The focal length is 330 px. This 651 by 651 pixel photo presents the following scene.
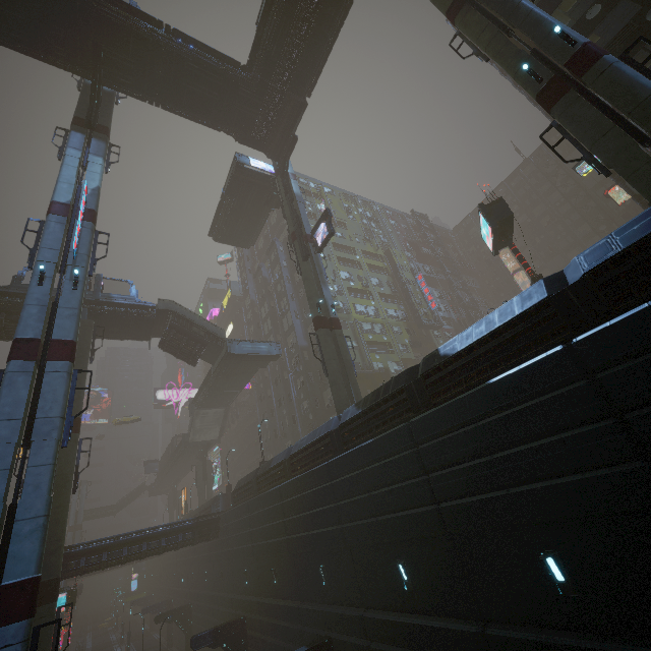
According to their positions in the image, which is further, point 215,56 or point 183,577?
point 183,577

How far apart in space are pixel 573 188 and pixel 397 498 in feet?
236

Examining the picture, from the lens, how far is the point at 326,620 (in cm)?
1534

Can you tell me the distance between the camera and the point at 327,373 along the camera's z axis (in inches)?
866

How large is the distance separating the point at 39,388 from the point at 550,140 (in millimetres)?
83193

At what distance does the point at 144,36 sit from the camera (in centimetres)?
2306

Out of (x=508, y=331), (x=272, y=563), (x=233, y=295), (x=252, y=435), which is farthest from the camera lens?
(x=233, y=295)

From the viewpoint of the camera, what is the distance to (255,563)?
23.0 m

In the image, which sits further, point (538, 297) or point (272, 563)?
point (272, 563)

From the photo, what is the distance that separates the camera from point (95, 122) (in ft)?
75.6

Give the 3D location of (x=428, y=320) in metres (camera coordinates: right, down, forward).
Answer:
(15.75, -0.70, 49.66)

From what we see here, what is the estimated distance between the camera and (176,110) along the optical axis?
27.4m

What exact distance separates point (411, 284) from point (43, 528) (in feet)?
166

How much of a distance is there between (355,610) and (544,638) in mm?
8498

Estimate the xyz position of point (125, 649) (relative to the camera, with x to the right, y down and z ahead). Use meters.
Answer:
(-27.79, 45.04, 45.25)

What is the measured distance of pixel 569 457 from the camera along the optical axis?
7.86 m

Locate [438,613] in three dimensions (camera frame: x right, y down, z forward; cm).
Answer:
(372, 945, 1067)

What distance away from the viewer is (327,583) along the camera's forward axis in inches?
624

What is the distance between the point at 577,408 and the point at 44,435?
58.7 ft

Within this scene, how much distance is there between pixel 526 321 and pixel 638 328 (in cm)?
257

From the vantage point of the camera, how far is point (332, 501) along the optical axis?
16.0m

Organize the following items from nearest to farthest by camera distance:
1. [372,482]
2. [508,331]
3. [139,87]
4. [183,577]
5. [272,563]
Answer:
[508,331]
[372,482]
[272,563]
[139,87]
[183,577]

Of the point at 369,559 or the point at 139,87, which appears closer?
the point at 369,559
